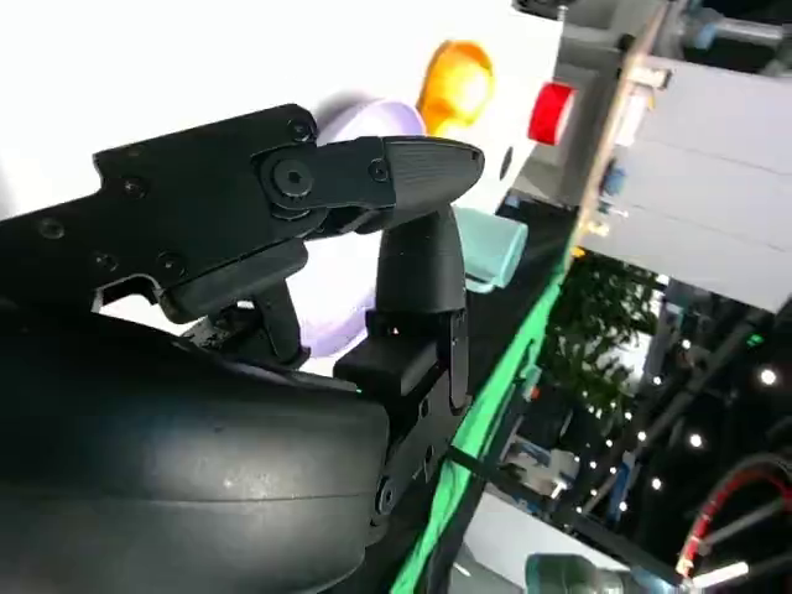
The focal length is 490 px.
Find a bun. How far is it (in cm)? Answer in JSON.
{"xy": [454, 77], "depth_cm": 39.4}
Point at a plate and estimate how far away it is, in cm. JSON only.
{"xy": [348, 124], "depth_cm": 27.9}
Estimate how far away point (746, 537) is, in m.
4.32
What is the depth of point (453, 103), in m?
0.40
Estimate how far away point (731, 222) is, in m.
2.30
